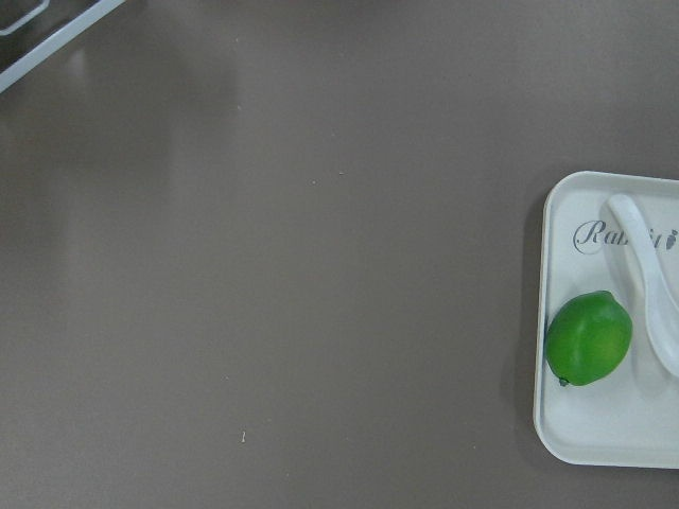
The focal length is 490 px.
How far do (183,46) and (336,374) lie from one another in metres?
0.271

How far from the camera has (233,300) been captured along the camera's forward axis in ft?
1.188

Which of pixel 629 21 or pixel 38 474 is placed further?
pixel 629 21

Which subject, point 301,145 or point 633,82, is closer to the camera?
point 301,145

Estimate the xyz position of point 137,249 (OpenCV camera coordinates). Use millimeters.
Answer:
(-147, -6, 358)

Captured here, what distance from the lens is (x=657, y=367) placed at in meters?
0.386

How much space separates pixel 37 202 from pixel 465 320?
0.326m

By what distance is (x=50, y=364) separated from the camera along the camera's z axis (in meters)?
0.349

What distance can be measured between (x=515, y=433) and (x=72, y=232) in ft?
1.178

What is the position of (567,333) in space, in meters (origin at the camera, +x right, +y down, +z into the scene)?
(0.159, 0.053, 0.346)

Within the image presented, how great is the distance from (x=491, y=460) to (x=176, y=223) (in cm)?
29.4

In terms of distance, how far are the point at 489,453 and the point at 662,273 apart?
0.198 meters

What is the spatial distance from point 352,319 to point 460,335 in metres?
0.084

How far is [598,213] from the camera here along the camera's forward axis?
38.8 cm

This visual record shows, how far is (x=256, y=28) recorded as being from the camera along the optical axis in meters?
0.375

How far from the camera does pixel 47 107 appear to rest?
359 millimetres

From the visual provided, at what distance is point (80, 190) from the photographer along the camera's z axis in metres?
0.357

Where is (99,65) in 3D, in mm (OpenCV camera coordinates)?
(-178, -142, 363)

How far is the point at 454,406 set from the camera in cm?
37.1

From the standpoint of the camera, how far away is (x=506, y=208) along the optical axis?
1.259ft
